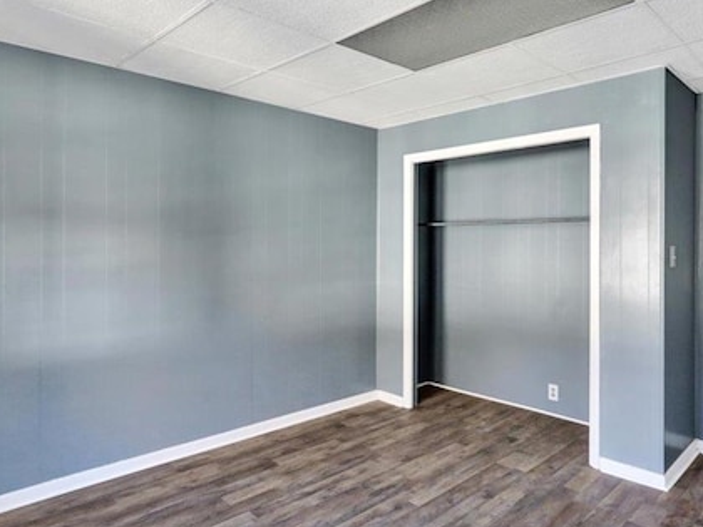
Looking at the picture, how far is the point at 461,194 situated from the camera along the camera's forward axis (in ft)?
15.7

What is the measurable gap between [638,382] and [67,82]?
388 centimetres

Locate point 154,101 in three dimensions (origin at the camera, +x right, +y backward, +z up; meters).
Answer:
(-1.27, -3.41, 1.07)

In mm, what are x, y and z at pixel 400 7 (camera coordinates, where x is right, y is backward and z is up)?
(235, -2281, 1182)

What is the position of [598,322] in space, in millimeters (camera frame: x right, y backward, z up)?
(1625, -3181, -384)

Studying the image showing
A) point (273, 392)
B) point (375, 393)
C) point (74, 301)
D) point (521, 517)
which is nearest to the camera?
point (521, 517)

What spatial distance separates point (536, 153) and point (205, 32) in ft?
9.28

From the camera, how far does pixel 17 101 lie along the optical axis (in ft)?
9.66

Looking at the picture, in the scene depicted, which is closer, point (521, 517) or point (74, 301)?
point (521, 517)

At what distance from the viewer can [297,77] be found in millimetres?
3327

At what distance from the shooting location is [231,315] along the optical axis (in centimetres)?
378

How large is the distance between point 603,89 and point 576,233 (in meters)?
1.24

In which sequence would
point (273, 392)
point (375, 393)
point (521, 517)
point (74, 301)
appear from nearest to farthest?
1. point (521, 517)
2. point (74, 301)
3. point (273, 392)
4. point (375, 393)

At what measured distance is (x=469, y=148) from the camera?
397 centimetres

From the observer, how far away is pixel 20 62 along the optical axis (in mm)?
2947

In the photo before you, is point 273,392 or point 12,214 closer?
point 12,214

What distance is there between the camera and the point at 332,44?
276 cm

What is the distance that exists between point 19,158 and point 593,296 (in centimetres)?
353

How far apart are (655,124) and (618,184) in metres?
0.41

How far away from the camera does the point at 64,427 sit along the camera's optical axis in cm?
312

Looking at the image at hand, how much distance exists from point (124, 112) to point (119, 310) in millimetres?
1241

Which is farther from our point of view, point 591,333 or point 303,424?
point 303,424

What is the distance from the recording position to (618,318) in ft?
10.1
